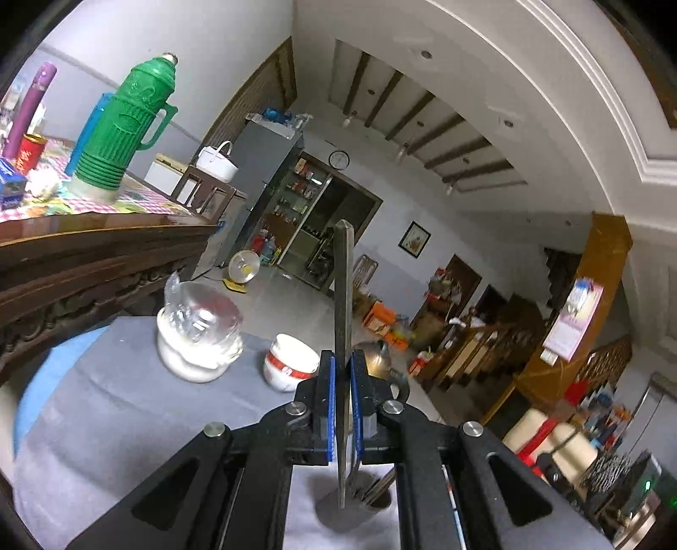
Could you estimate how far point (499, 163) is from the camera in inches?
94.33

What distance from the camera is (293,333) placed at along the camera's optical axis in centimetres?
246.4

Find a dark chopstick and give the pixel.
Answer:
(342, 288)

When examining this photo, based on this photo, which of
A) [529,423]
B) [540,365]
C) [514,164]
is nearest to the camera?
[529,423]

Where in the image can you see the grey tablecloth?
[106,423]

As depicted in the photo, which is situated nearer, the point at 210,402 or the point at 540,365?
the point at 210,402

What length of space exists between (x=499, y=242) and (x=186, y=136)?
571.0 cm

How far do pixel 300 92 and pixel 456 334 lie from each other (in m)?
4.136

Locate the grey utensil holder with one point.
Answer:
(330, 518)

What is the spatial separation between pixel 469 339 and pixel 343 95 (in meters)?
3.651

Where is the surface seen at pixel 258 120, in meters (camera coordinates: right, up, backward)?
(-0.867, 1.879, -2.352)

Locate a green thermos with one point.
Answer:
(123,127)

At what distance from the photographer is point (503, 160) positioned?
228.2cm

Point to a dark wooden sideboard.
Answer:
(85, 254)

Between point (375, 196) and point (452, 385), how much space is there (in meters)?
3.341

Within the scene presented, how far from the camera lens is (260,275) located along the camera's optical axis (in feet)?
11.371

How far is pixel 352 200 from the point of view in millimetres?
4658

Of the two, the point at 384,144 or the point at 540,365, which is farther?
the point at 384,144

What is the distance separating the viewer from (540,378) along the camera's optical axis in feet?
5.114

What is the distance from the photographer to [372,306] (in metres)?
4.468

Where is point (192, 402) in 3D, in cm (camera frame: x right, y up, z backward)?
(-24.9, -19.4, -37.0)

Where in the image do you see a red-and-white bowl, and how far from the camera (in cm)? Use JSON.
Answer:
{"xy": [290, 366], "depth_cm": 53.0}

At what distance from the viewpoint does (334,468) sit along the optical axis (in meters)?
0.412
